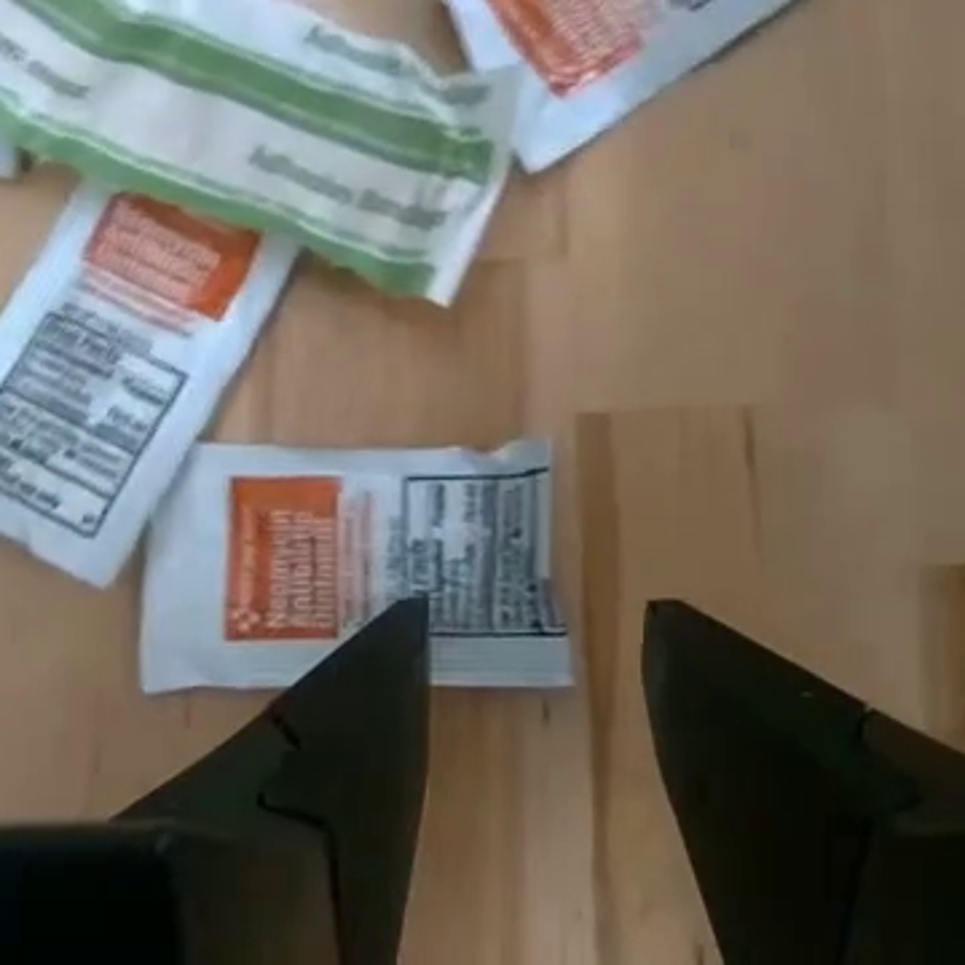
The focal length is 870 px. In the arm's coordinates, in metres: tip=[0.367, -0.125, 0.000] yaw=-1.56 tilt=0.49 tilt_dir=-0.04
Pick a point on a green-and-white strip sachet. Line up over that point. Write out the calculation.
Green-and-white strip sachet: pixel (255, 116)
Where the gripper would land: (547, 629)
Gap right in the image ≈ -0.039 m
Gap up in the image ≈ 0.068 m
Image right, in the arm's axes = (cos(yaw), sin(yaw)) = (cos(-1.56), sin(-1.56)) = (0.011, -1.000)
Image up, in the arm's axes = (-sin(yaw), cos(yaw)) = (1.000, 0.011)
Move = gap right · image right + gap up · image up = -0.039 · (0.011, -1.000) + 0.068 · (1.000, 0.011) = (0.068, 0.040) m
New position = tip + move = (0.367, -0.125) + (0.068, 0.040) = (0.435, -0.085) m
Length of the move = √(0.068² + 0.040²) = 0.079 m
Lined up before the move (within 0.02 m)? 0.079 ≥ 0.02, so no
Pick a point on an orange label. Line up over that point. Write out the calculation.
Orange label: pixel (280, 580)
Where the gripper would land: (547, 629)
Gap right in the image ≈ -0.035 m
Gap up in the image ≈ 0.006 m
Image right, in the arm's axes = (cos(yaw), sin(yaw)) = (cos(-1.56), sin(-1.56)) = (0.011, -1.000)
Image up, in the arm's axes = (-sin(yaw), cos(yaw)) = (1.000, 0.011)
Move = gap right · image right + gap up · image up = -0.035 · (0.011, -1.000) + 0.006 · (1.000, 0.011) = (0.006, 0.035) m
New position = tip + move = (0.367, -0.125) + (0.006, 0.035) = (0.373, -0.090) m
Length of the move = √(0.006² + 0.035²) = 0.036 m
Lined up before the move (within 0.02 m)? 0.036 ≥ 0.02, so no
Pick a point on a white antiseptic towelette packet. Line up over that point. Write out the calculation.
White antiseptic towelette packet: pixel (65, 419)
Where the gripper would land: (547, 629)
Gap right in the image ≈ -0.064 m
Gap up in the image ≈ 0.028 m
Image right, in the arm's axes = (cos(yaw), sin(yaw)) = (cos(-1.56), sin(-1.56)) = (0.011, -1.000)
Image up, in the arm's axes = (-sin(yaw), cos(yaw)) = (1.000, 0.011)
Move = gap right · image right + gap up · image up = -0.064 · (0.011, -1.000) + 0.028 · (1.000, 0.011) = (0.027, 0.064) m
New position = tip + move = (0.367, -0.125) + (0.027, 0.064) = (0.394, -0.061) m
Length of the move = √(0.027² + 0.064²) = 0.069 m
Lined up before the move (within 0.02 m)? 0.069 ≥ 0.02, so no
